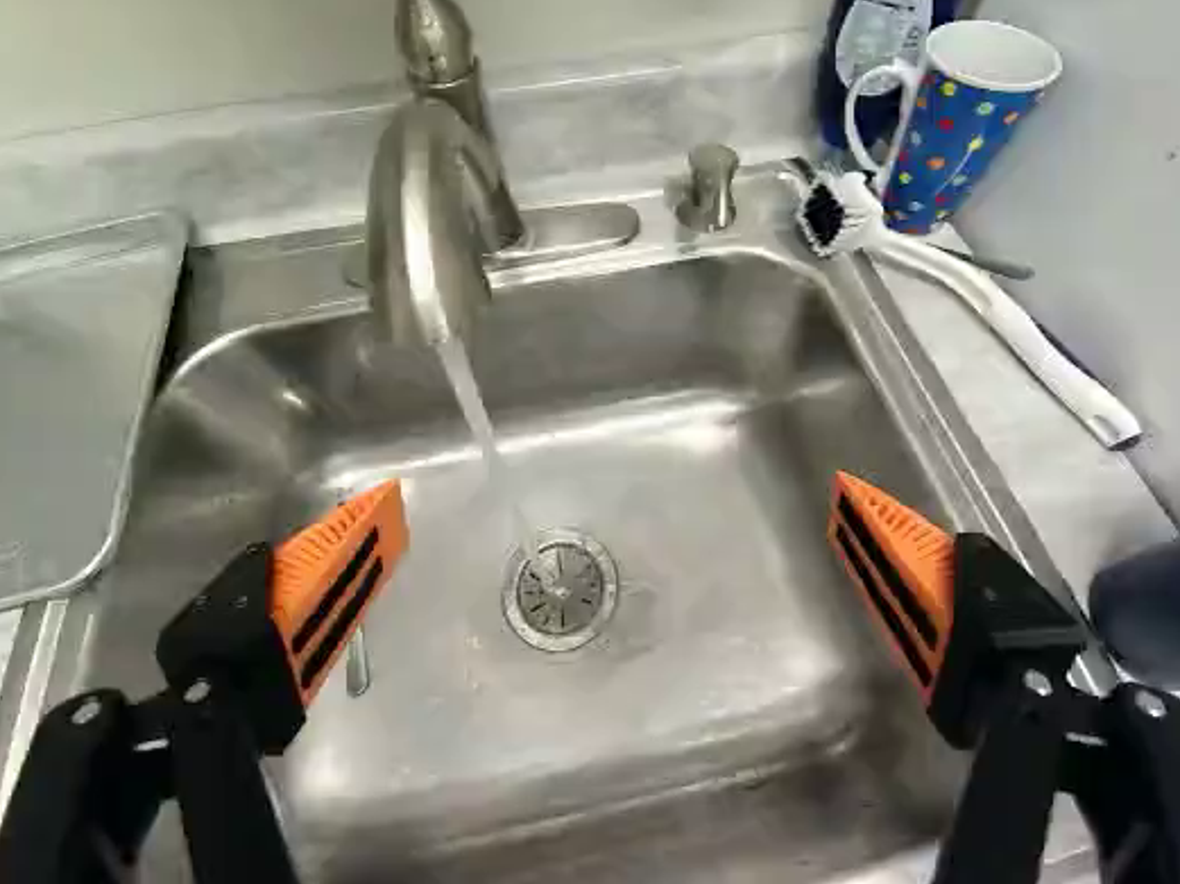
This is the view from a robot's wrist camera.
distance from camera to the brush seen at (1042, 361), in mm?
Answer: 381 millimeters
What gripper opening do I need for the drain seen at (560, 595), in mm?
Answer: 107 millimeters
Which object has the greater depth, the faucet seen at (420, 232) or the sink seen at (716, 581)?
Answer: The sink
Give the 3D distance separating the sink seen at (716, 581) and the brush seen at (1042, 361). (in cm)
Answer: 32.7 centimeters
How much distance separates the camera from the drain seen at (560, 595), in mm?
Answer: 528 millimeters
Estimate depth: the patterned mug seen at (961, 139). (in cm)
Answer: 38.5 centimeters
